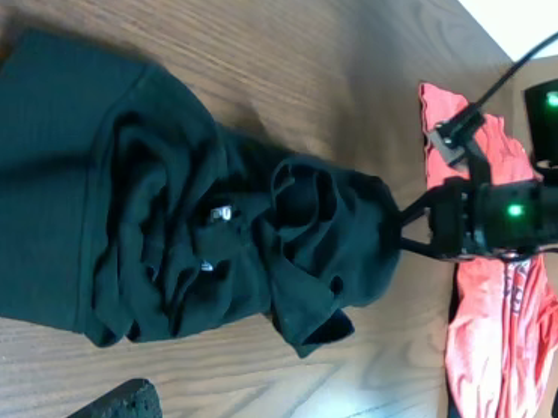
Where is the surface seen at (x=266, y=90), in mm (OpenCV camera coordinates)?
(-9, -104, 444)

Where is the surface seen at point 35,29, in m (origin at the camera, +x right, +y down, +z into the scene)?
(-0.136, -0.102, 0.307)

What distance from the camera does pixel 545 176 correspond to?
34.6 cm

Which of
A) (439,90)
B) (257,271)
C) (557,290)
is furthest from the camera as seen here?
(557,290)

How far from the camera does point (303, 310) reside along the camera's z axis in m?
0.408

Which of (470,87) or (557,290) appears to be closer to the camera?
(470,87)

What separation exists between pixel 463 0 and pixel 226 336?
2.204 ft

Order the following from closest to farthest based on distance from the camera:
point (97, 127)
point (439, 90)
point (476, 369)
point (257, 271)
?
point (97, 127) → point (257, 271) → point (439, 90) → point (476, 369)

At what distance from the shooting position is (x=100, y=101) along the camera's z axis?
32.2 centimetres

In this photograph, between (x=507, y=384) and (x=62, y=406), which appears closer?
(x=62, y=406)

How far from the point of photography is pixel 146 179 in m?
0.313

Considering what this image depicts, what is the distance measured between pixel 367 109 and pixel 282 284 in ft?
0.896

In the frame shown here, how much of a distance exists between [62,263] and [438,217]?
0.270m

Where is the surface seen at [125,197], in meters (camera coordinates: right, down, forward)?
(-0.089, -0.006, 0.309)

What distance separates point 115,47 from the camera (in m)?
0.342

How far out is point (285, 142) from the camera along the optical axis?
45.9 centimetres

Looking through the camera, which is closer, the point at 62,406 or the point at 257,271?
the point at 62,406

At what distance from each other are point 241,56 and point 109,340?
0.245 meters

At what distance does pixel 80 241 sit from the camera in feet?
0.975

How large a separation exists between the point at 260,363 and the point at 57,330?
0.177 metres

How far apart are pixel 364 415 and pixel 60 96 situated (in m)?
0.448

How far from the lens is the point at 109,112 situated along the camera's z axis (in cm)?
32.3

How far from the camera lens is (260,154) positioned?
1.351 ft
